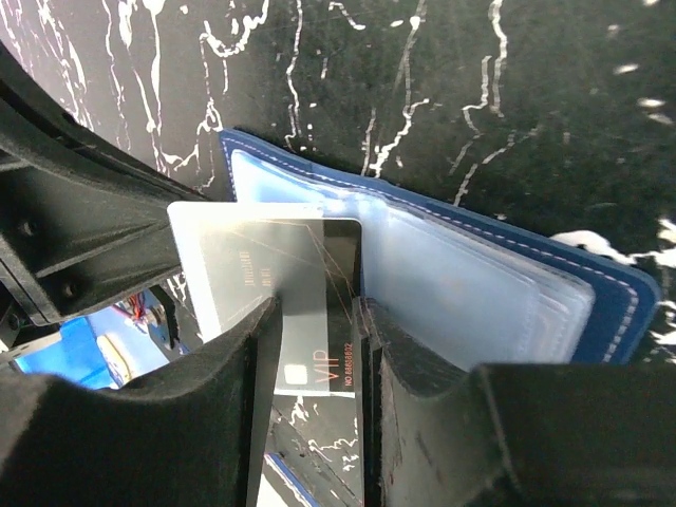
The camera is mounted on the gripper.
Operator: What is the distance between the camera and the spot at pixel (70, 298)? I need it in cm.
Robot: 16.5 cm
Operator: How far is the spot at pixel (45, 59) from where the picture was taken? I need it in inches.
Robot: 11.6 in
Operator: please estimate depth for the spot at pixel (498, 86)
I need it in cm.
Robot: 9.3 cm
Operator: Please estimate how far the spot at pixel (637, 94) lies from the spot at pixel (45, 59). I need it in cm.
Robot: 36.2 cm
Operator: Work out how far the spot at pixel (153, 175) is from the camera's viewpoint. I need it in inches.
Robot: 6.5 in
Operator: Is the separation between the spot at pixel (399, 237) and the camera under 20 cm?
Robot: Yep
